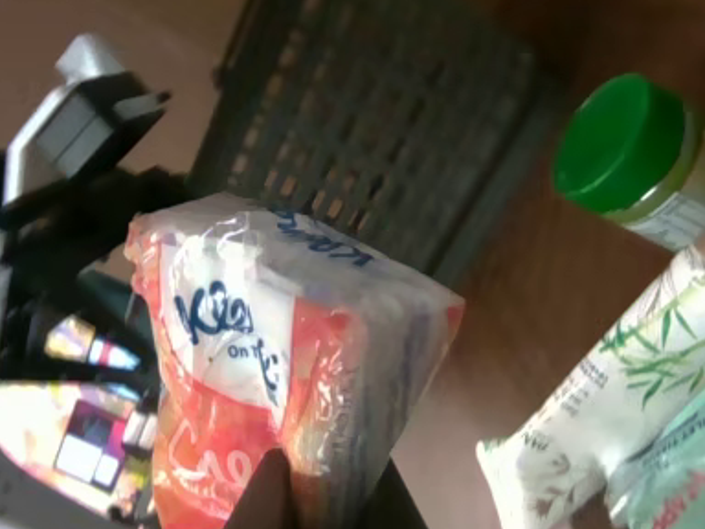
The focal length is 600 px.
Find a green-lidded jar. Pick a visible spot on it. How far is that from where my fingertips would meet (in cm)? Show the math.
Where the fingertips would meet: at (324, 483), depth ≈ 9.5 cm
Green-lidded jar: at (650, 168), depth ≈ 26.9 cm
Forward = object depth − fingertip depth = 26.9 − 9.5 = 17.4 cm
Right of the fingertips ≈ 14.8 cm
Down from the fingertips ≈ -7.9 cm
Distance = √(forward² + right² + down²) = √(17.4² + 14.8² + (-7.9)²) = 24.2 cm
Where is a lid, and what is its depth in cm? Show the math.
Pixel: (626, 129)
Edges: (584, 206), (654, 87)
Apparent span = √((654 − 584)² + (206 − 87)²) = 138 px
Physical span ≈ 6.1 cm
Depth = focal length × physical span / apparent span = 600 × 6.1 / 138 = 26.5 cm
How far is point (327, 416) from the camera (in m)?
0.077
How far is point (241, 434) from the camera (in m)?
0.106
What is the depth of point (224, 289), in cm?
10.5
